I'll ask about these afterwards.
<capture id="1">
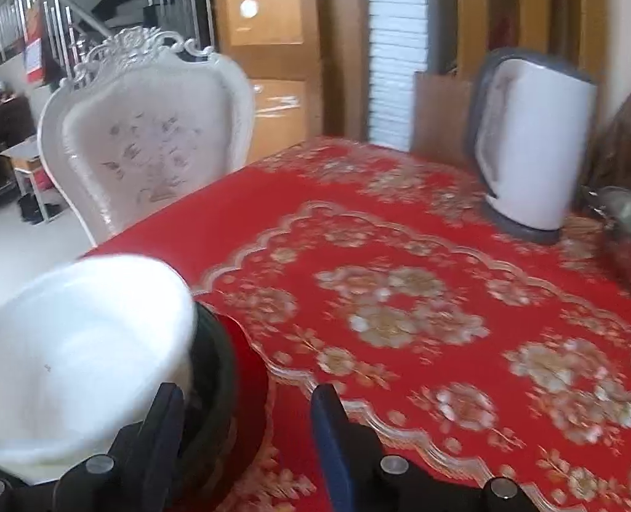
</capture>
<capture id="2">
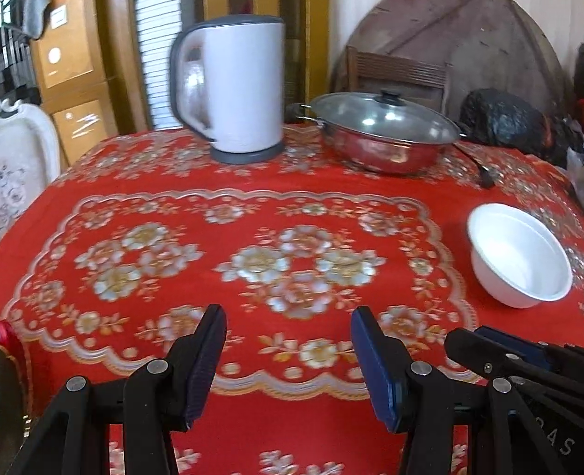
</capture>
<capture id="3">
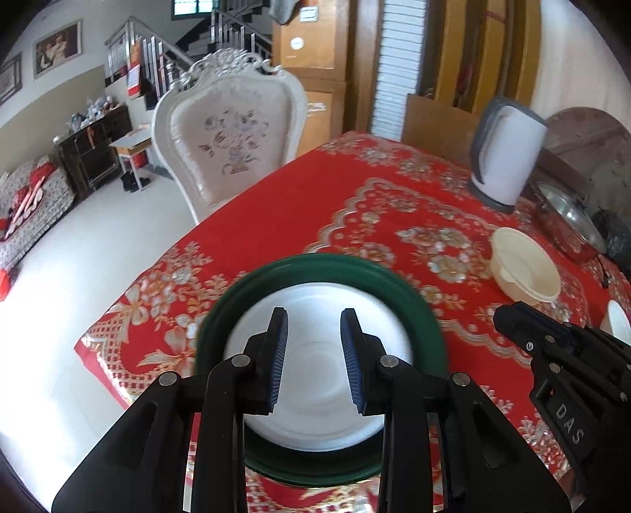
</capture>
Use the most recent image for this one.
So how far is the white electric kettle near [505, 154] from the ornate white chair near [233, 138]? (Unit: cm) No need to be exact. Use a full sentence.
The estimated distance from the ornate white chair near [233, 138] to the white electric kettle near [505, 154] is 72 cm.
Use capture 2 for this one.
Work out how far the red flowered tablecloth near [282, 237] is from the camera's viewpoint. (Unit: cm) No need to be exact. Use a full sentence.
The red flowered tablecloth near [282, 237] sits 34 cm from the camera.
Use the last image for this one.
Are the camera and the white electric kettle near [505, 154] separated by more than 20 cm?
yes
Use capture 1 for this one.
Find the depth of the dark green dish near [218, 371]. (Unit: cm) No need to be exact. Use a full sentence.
From the lens, the dark green dish near [218, 371] is about 19 cm away.
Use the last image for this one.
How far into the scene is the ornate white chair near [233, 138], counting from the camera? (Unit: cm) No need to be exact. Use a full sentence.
Judging by eye, the ornate white chair near [233, 138] is 65 cm from the camera.
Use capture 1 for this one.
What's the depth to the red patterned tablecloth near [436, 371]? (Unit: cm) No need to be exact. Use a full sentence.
From the lens, the red patterned tablecloth near [436, 371] is about 29 cm away.
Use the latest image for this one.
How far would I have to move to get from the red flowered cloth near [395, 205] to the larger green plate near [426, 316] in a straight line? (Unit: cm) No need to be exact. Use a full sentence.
The direct distance between the red flowered cloth near [395, 205] and the larger green plate near [426, 316] works out to 28 cm.
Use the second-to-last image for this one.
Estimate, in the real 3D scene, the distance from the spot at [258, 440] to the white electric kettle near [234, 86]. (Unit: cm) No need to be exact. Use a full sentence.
distance from the spot at [258, 440] to the white electric kettle near [234, 86] is roughly 44 cm
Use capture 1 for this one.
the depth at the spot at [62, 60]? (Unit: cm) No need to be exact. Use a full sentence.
The spot at [62, 60] lies at roughly 198 cm from the camera.
